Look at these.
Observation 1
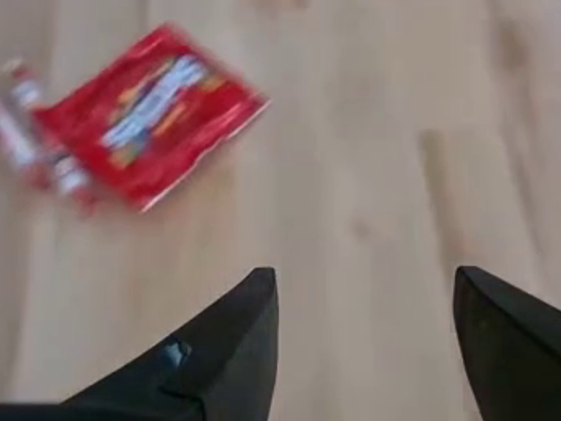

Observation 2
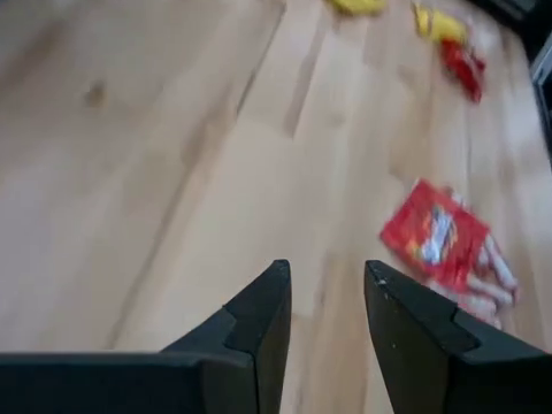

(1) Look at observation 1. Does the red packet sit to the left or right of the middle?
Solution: Left.
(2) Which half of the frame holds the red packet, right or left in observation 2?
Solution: Right.
